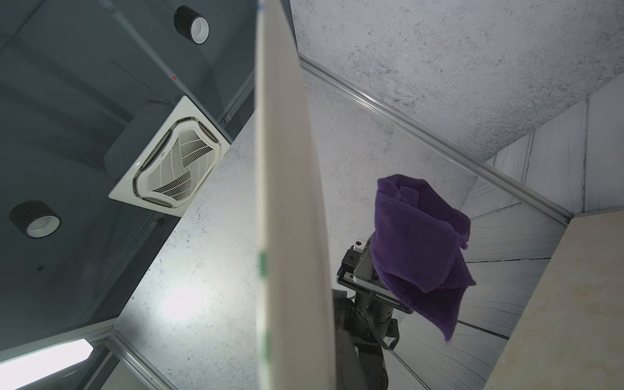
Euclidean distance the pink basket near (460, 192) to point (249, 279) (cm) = Pink basket not visible
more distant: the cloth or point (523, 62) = point (523, 62)
